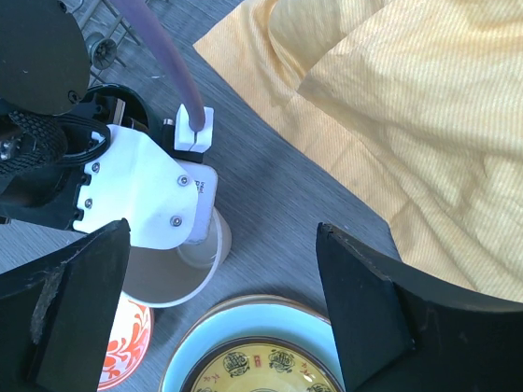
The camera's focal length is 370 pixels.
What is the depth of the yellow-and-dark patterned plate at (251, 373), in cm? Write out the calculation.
Physical size ≈ 12.0 cm
Edge pixels: (189, 374), (331, 374)
Size in the image = 331 − 189 = 142 px
Distance = focal length × physical size / size in the image = 370 × 12.0 / 142 = 31.3 cm
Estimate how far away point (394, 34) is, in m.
0.21
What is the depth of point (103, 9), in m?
0.42
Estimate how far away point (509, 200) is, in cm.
22.1
